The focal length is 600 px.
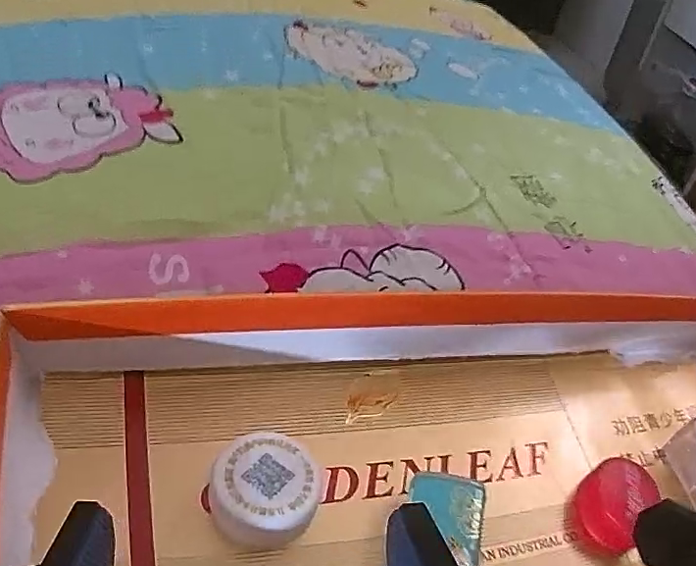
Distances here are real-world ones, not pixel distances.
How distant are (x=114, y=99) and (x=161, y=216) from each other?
108 mm

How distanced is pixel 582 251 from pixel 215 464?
21.5 cm

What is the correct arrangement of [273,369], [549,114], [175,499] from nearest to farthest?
[175,499] → [273,369] → [549,114]

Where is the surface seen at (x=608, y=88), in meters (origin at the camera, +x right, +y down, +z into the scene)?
(0.849, -0.635, 1.759)

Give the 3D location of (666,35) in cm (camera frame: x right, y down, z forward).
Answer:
(85.5, -66.5, 134.9)

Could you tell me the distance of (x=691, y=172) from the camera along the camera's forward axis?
1340 mm

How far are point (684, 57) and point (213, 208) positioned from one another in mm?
1549

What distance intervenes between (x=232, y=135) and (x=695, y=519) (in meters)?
0.25

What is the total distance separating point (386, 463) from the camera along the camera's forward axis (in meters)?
0.17

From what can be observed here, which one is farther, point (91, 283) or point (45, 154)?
point (45, 154)

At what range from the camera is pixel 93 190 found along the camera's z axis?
0.24 m

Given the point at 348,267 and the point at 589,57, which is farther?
the point at 589,57

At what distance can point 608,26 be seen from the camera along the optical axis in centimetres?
206.6

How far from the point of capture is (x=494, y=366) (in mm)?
213

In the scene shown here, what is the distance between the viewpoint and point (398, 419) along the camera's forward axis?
0.614ft

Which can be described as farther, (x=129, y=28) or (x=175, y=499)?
(x=129, y=28)

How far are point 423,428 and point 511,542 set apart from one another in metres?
0.05

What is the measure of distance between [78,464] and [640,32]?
1.84m

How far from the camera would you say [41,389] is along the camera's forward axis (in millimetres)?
163

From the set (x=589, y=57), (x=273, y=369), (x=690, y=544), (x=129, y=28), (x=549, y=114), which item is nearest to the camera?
(x=690, y=544)

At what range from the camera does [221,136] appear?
11.26 inches

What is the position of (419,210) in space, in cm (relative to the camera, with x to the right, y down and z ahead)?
(3.3, -3.3, 27.4)

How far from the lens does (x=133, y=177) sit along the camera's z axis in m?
0.25
